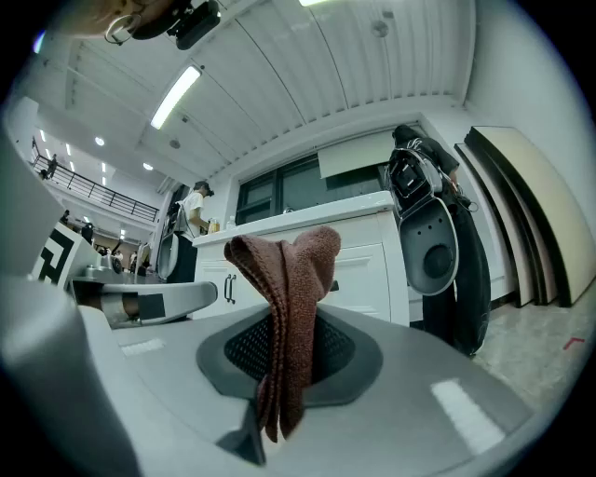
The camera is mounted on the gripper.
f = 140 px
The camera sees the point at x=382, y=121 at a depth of 1534 mm.
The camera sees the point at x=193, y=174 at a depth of 2883 mm.
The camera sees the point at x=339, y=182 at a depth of 1971 mm.
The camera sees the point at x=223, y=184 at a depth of 2826 mm.
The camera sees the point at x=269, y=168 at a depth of 2576 mm.
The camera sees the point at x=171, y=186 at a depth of 3515 mm.
